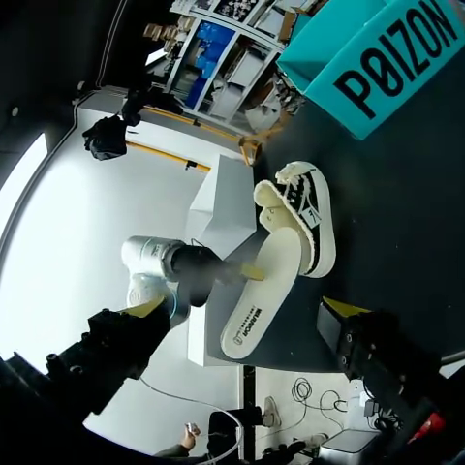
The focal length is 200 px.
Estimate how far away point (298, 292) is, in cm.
38.4
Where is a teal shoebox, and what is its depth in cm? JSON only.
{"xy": [367, 82], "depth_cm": 21.3}
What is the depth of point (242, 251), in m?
0.657
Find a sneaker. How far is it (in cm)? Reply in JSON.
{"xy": [296, 202], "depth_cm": 33.7}
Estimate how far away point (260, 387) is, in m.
1.416
